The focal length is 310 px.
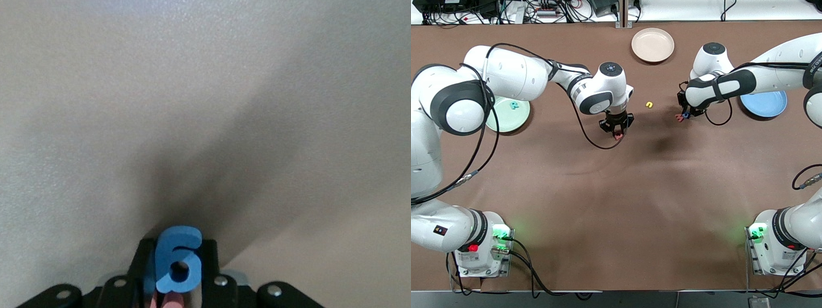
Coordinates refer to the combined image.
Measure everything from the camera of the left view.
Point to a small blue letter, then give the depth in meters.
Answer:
[179, 258], 0.151 meters

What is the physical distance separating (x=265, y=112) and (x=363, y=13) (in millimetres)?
61

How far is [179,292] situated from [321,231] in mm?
80

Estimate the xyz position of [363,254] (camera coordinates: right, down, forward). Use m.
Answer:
(0.083, 0.053, 0.168)

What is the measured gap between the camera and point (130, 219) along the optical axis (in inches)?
6.08

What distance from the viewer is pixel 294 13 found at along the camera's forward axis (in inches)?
5.32

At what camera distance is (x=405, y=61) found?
0.143 m

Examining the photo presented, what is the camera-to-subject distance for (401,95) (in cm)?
14.7

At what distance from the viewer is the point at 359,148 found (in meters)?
0.153

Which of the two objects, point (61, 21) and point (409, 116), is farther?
point (409, 116)

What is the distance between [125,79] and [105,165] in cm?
4.1

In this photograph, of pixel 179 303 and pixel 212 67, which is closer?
pixel 212 67

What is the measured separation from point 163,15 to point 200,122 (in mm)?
50

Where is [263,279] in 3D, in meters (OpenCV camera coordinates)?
(0.031, 0.067, 0.167)

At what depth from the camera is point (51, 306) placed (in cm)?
10.3

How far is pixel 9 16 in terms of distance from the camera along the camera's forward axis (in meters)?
0.128

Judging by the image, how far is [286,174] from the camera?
15.4 cm
